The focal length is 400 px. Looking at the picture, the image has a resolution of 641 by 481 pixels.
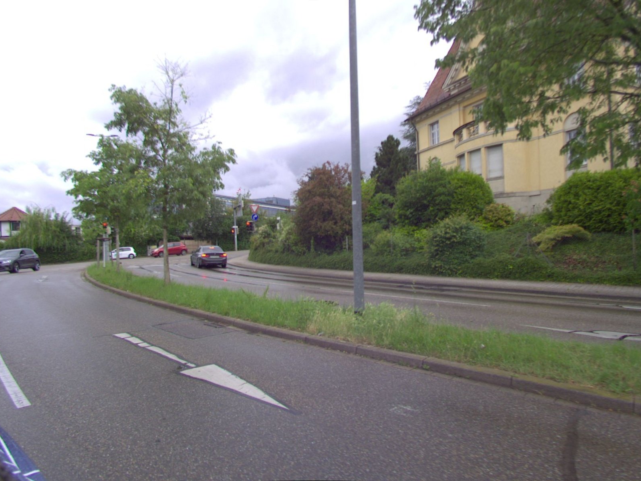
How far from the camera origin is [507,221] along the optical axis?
18.1m

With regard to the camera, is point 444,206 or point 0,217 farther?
point 0,217

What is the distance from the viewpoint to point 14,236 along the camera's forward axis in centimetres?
4889

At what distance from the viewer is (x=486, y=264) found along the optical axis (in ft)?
49.9

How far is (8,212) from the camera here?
55255 mm

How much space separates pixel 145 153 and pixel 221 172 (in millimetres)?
2403

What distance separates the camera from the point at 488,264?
49.7 feet

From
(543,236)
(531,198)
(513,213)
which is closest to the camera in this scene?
(543,236)

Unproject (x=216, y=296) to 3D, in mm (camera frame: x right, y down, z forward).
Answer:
(-2453, 1283, 9367)

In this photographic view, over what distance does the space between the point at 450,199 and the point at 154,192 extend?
13229 mm

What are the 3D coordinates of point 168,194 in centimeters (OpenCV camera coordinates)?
(-446, -131, 1169)

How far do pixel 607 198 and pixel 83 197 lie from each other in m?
21.2

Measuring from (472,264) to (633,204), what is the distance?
5300 mm

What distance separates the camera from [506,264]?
14711 mm

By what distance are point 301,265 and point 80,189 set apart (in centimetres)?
1216

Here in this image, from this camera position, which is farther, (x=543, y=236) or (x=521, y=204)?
(x=521, y=204)

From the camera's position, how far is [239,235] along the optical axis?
192 ft

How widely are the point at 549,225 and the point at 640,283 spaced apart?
15.2ft

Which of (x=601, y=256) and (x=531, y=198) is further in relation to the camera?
(x=531, y=198)

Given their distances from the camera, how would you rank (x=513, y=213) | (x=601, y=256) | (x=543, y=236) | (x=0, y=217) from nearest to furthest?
(x=601, y=256) → (x=543, y=236) → (x=513, y=213) → (x=0, y=217)

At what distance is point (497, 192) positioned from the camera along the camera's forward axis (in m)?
22.3

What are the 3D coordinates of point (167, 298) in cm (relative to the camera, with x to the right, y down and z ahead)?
(-400, 145, 1038)

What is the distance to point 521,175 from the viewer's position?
71.4 ft
